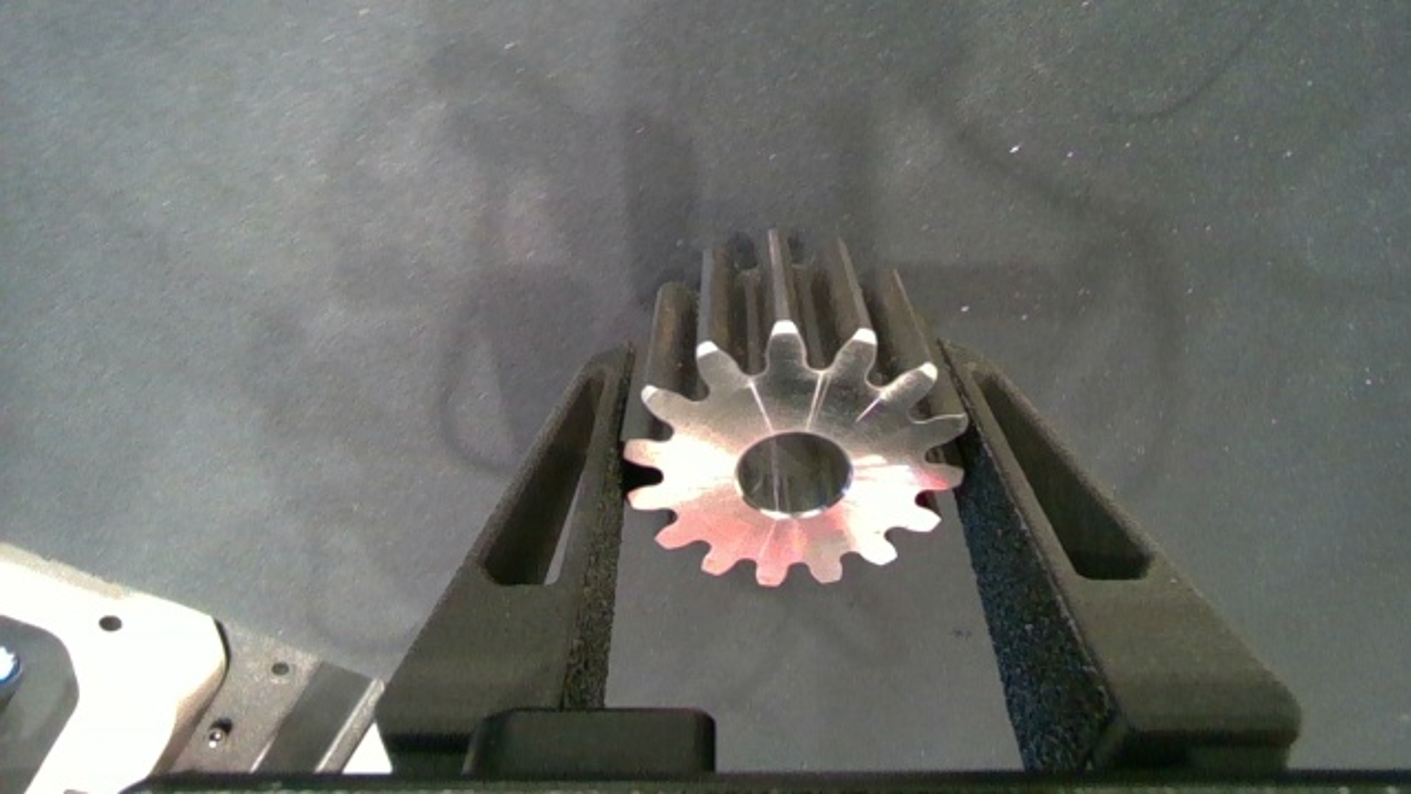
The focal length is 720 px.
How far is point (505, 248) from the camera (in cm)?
13.1
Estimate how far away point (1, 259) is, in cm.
13.5
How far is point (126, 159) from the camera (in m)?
0.123
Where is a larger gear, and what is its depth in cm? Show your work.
Position in the image: (801, 473)
Opposite edges: (765, 583), (843, 245)
Size in the image = √((843 − 765)² + (583 − 245)²) = 347 px
Actual size ≈ 5.4 cm
Distance from the camera = focal length × actual size / size in the image = 720 × 5.4 / 347 = 11.2 cm
